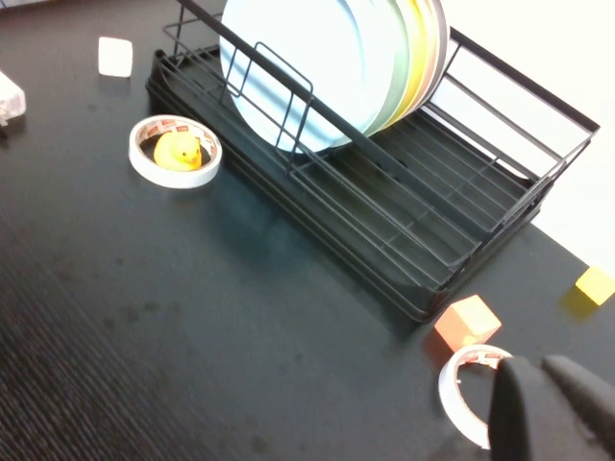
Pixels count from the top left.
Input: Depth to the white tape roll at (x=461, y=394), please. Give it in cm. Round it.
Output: 51
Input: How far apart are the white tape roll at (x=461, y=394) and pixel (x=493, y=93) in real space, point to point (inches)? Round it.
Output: 16
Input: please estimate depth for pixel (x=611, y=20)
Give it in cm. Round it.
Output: 62
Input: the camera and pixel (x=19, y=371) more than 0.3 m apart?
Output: Yes.
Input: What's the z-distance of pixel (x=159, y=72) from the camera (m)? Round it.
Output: 0.67
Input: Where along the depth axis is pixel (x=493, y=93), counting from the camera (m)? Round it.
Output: 0.74
